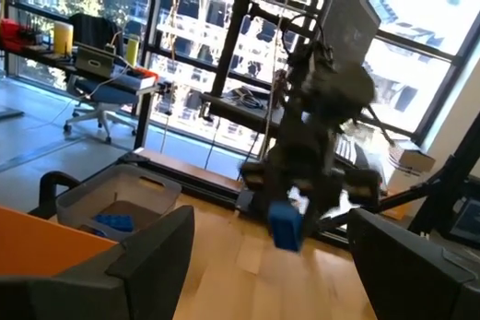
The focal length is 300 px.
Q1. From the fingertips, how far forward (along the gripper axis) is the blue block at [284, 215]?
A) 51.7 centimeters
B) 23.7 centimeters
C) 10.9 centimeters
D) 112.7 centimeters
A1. B

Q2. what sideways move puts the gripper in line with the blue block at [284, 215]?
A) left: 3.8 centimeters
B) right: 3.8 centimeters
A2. B

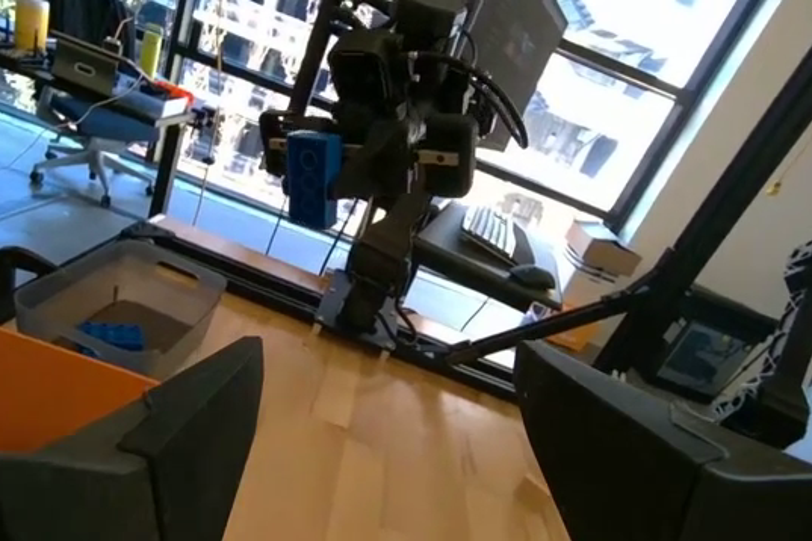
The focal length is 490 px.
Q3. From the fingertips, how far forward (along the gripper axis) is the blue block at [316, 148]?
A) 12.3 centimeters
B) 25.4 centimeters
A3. B

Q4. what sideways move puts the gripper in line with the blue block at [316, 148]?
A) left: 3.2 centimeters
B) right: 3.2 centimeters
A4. A

